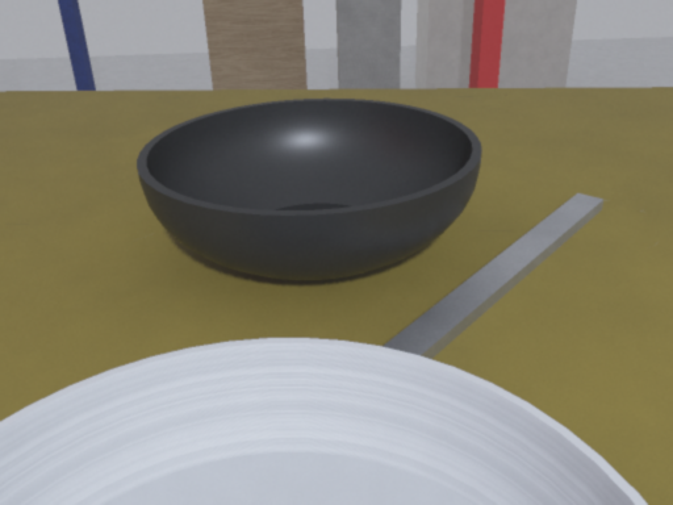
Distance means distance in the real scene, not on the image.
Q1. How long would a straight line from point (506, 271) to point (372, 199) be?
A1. roughly 7.8 cm

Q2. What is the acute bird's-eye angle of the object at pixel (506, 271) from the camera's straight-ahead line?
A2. roughly 41°

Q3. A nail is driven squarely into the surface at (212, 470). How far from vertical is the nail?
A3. roughly 0°

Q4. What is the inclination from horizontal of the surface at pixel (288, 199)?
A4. roughly 28°

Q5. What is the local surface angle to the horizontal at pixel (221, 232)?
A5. roughly 82°

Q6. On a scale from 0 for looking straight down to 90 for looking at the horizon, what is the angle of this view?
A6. roughly 62°

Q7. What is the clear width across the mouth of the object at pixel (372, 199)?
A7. roughly 11.9 cm

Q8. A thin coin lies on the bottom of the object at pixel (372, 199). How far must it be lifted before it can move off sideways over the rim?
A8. roughly 3.8 cm

